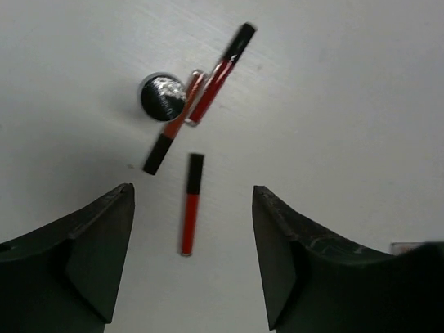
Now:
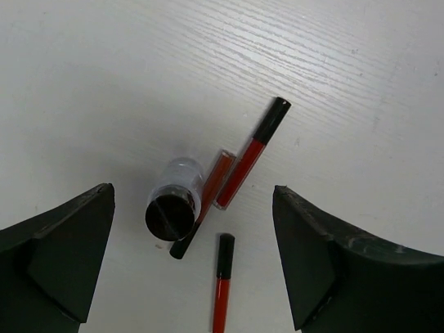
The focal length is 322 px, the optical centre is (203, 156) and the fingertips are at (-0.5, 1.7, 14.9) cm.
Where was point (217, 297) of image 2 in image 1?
[186, 213]
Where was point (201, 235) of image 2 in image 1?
[173, 151]
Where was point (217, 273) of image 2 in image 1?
[187, 190]
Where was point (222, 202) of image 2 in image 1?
[194, 118]
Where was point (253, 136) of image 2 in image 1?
[223, 57]
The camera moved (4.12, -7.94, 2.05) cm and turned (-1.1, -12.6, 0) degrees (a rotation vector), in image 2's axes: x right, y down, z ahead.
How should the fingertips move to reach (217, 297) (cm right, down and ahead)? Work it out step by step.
Same point in image 1: (186, 213)
Lens distortion: small
Without the rotation = (186, 213) rotated by (1.1, 12.6, 0) degrees = (257, 207)
Shift in y = 207 - 297 = -90 px
Pixels from centre = 207 - 156 = 51 px
Depth = (focal length · move down - pixels from centre · move ahead) / shift = (322 · (-7.94) - 51 · 2.05) / (-90) = (-2556.68 - 104.55) / (-90) = -2661.23 / (-90) = 29.6 cm
Right of the camera = (x - centre x) · depth / focal length = (217 - 203) · 29.6 / 322 = 1.3 cm
Down from the camera = (y - centre y) · depth / focal length = (297 - 156) · 29.6 / 322 = 13.0 cm
From the fingertips = (right, down, depth) - fingertips = (1.3, 13.0, 29.6) - (-0.5, 1.7, 14.9) = (1.8, 11.3, 14.7) cm
Would closing now pinch that exact spot? no
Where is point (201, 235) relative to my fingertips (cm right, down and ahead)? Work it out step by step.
Same point in image 1: (173, 151)
Lens distortion: small
Without the rotation = (173, 151) rotated by (1.1, 12.6, 0) degrees = (244, 145)
Shift in y = 145 - 235 = -90 px
Pixels from centre = 145 - 156 = -11 px
Depth = (focal length · move down - pixels from centre · move ahead) / shift = (322 · (-7.94) - (-11) · 2.05) / (-90) = (-2556.68 - (-22.55)) / (-90) = -2534.13 / (-90) = 28.2 cm
Right of the camera = (x - centre x) · depth / focal length = (201 - 203) · 28.2 / 322 = -0.2 cm
Down from the camera = (y - centre y) · depth / focal length = (235 - 156) · 28.2 / 322 = 6.9 cm
From the fingertips = (right, down, depth) - fingertips = (-0.2, 6.9, 28.2) - (-0.5, 1.7, 14.9) = (0.3, 5.2, 13.3) cm
Would closing now pinch that exact spot? no
